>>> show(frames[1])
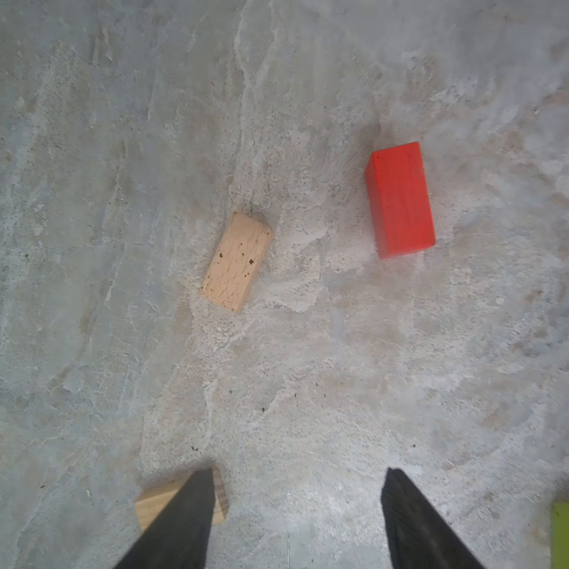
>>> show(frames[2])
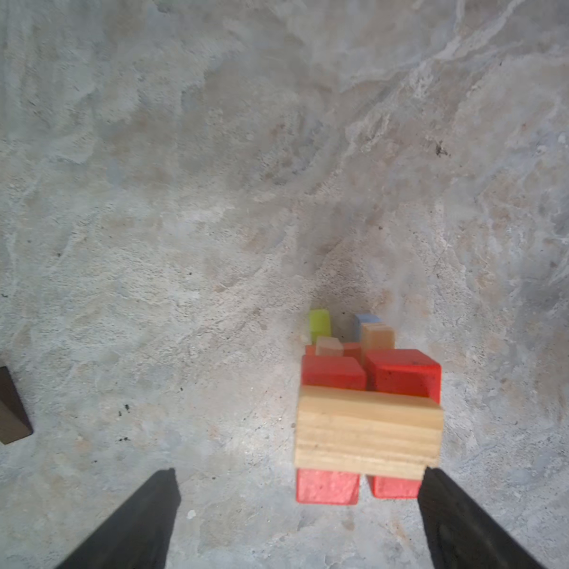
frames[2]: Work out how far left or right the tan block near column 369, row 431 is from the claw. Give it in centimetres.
3.0 cm right
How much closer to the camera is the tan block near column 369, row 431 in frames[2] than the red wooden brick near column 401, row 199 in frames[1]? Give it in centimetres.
6.3 cm
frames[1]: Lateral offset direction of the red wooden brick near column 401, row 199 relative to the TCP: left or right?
Right
